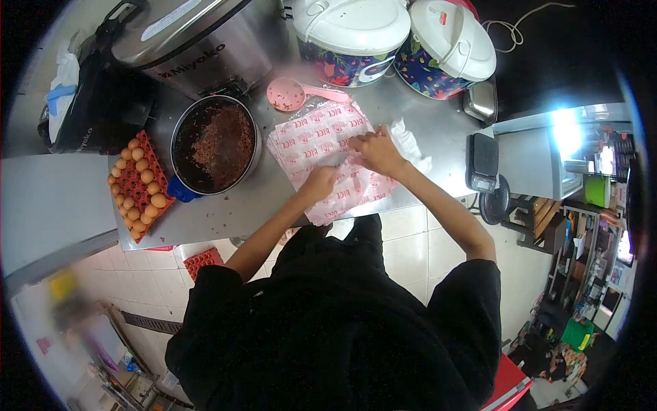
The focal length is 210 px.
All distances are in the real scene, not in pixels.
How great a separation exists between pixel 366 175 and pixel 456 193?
12.40 inches

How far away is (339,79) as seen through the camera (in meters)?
0.448

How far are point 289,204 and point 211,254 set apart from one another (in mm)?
1127

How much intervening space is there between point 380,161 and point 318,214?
22.7 cm

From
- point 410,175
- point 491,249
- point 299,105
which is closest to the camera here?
point 491,249

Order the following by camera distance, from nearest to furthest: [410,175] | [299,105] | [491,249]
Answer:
1. [491,249]
2. [410,175]
3. [299,105]

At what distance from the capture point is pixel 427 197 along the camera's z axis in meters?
0.355

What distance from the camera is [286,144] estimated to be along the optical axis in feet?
1.732

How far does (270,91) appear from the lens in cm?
47.9

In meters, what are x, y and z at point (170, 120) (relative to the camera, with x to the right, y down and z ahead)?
(-0.475, -0.272, 0.501)

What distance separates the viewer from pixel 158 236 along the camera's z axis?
0.567 meters

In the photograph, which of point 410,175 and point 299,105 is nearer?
point 410,175

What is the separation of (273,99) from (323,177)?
26.0 centimetres

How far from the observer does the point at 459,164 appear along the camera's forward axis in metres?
0.540

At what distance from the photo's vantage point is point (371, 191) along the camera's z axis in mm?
538

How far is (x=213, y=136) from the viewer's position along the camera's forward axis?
51.2 centimetres

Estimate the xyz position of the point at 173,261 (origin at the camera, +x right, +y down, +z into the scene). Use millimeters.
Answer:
(-1204, 438, 1375)

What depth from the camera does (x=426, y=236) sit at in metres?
1.392

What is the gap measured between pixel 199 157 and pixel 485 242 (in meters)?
0.700

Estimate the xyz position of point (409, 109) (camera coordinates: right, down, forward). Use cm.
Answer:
(25.7, -28.2, 52.2)

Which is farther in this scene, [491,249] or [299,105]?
[299,105]

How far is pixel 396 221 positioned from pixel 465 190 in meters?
0.928
